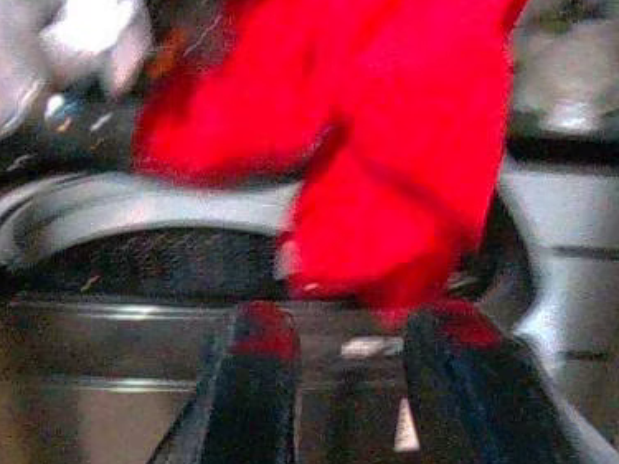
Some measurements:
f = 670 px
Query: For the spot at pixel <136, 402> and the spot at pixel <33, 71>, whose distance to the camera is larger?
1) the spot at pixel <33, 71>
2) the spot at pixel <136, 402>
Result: 2
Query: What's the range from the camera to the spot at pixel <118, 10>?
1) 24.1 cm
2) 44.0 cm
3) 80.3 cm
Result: 1
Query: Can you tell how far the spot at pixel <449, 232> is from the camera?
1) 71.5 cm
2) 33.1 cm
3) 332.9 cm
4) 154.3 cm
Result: 2
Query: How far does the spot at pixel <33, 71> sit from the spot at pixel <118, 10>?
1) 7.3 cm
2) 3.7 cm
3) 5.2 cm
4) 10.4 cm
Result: 2
